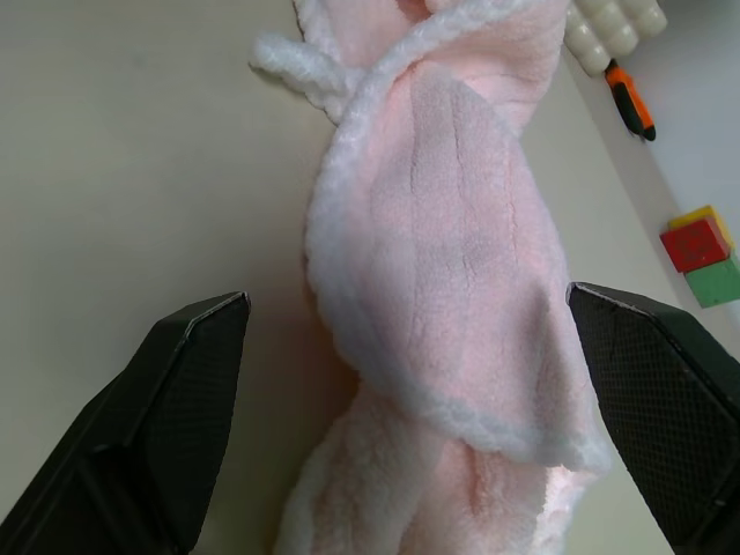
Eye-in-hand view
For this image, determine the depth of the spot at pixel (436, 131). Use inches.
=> 5.6
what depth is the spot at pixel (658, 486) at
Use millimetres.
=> 71
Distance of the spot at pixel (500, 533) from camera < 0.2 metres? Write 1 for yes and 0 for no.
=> 1
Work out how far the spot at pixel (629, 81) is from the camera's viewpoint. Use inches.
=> 20.4
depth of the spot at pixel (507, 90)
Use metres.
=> 0.189
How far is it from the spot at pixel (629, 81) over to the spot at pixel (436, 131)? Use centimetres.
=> 50.3
